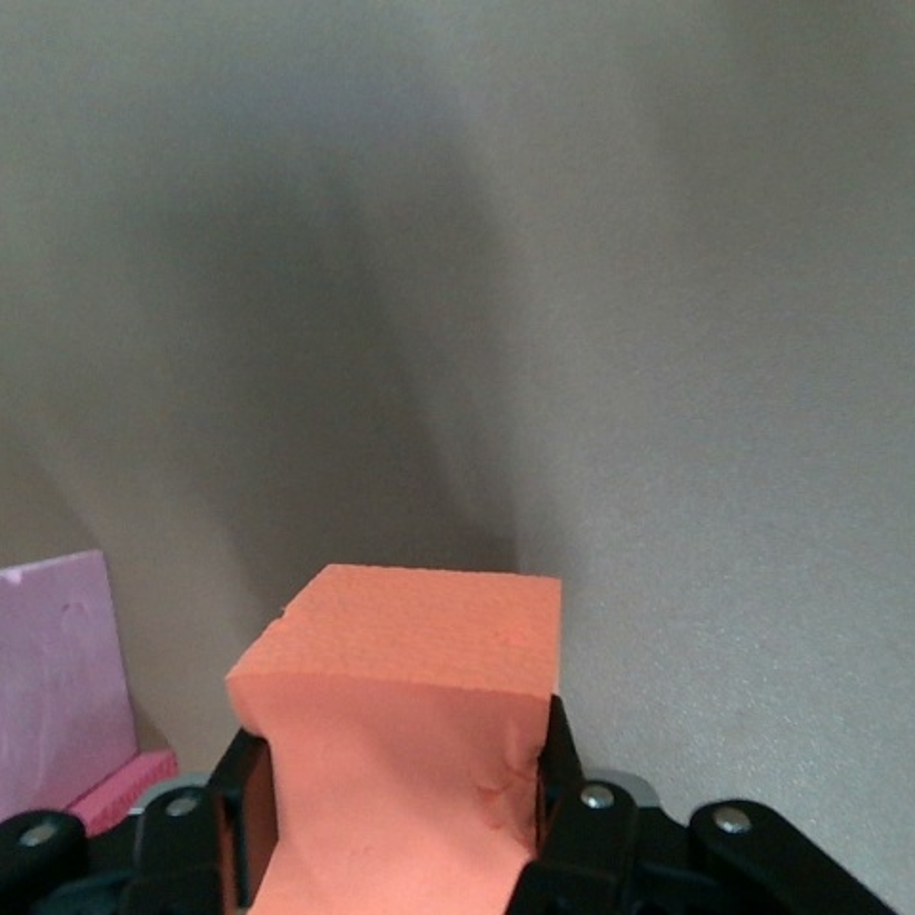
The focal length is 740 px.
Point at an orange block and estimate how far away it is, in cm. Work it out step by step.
Pixel: (397, 691)
Edge pixels: (269, 740), (542, 740)
Size in the image = 542 - 269 = 273 px
True size ≈ 4.9 cm
Distance from the camera = focal length · true size / size in the image = 740 · 4.9 / 273 = 13.3 cm
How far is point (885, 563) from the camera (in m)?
0.20
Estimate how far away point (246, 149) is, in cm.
21.9
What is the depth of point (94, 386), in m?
0.23
